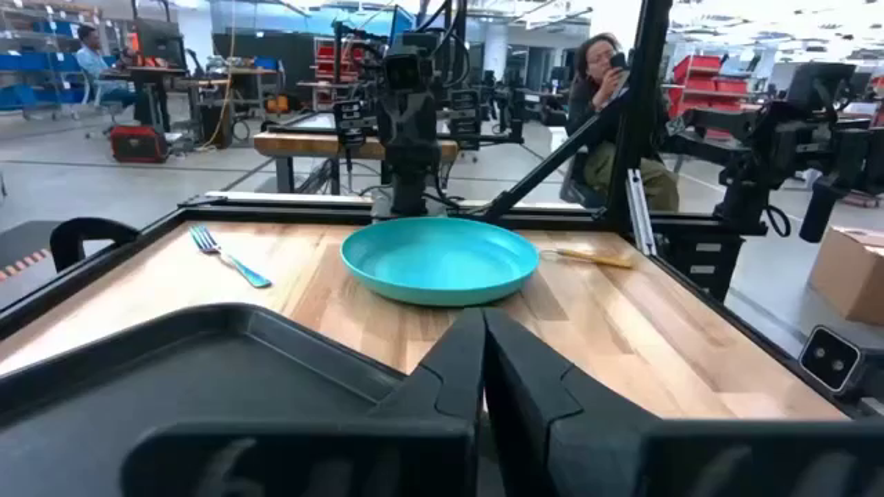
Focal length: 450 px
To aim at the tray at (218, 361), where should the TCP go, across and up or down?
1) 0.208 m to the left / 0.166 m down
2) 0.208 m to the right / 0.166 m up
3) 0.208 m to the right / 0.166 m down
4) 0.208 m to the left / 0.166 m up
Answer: 1) 0.208 m to the left / 0.166 m down
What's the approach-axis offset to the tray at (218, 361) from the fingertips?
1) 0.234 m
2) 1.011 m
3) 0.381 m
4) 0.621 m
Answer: 1) 0.234 m
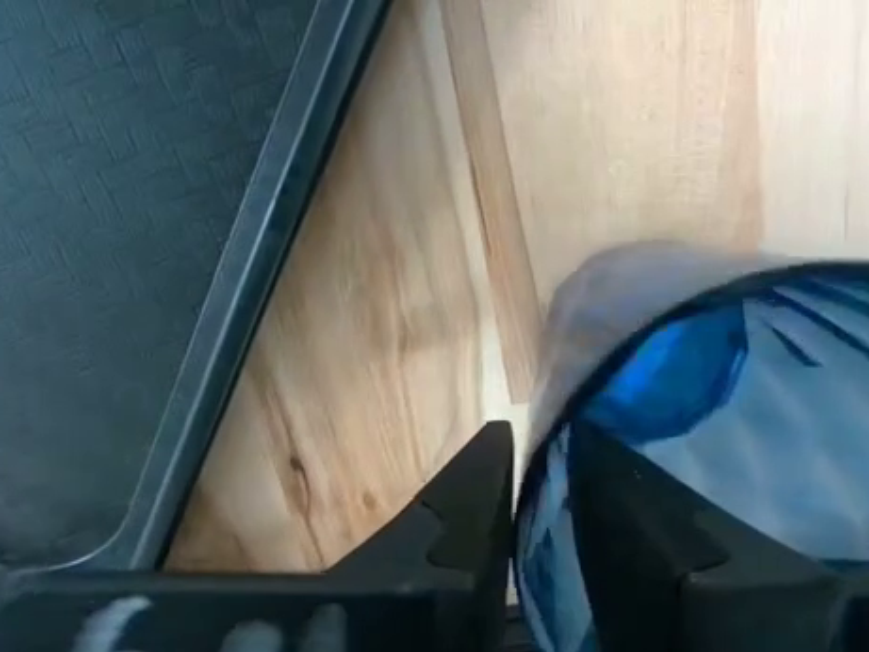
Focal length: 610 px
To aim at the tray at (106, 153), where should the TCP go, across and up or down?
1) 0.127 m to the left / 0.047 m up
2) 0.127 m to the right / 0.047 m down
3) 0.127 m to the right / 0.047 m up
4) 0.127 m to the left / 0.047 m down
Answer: 1) 0.127 m to the left / 0.047 m up
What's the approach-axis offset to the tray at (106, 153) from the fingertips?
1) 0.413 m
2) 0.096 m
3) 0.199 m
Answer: 2) 0.096 m
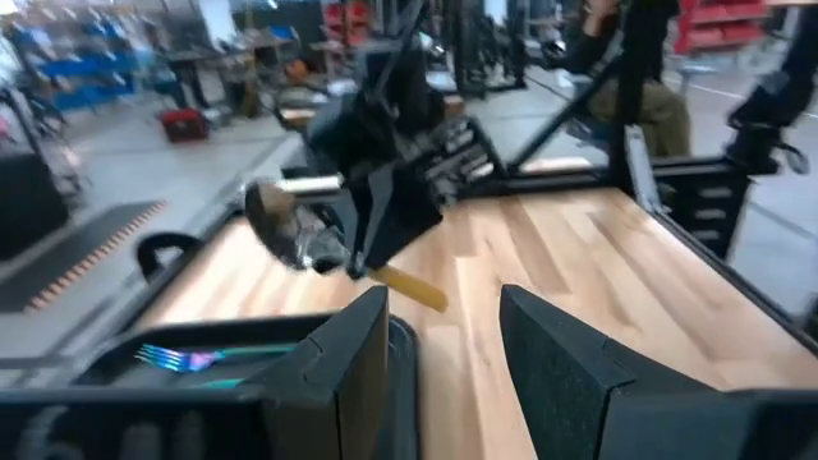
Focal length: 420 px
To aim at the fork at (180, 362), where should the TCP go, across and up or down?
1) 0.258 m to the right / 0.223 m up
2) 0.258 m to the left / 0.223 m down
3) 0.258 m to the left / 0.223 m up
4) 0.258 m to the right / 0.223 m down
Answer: 2) 0.258 m to the left / 0.223 m down
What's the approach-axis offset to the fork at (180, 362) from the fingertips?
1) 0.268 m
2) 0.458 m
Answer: 1) 0.268 m
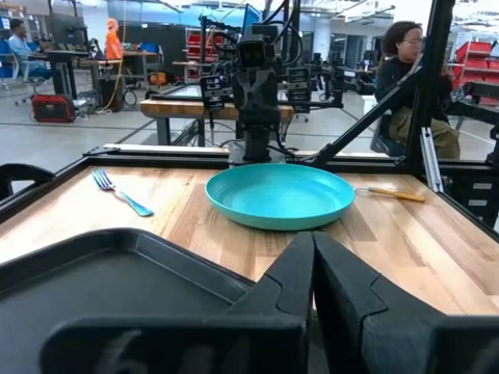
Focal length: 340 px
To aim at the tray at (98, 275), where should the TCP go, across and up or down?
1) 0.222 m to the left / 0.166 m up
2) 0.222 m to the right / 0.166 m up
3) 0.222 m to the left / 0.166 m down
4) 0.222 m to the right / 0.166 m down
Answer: 3) 0.222 m to the left / 0.166 m down
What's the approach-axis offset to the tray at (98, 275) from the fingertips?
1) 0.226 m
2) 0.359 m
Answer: 1) 0.226 m
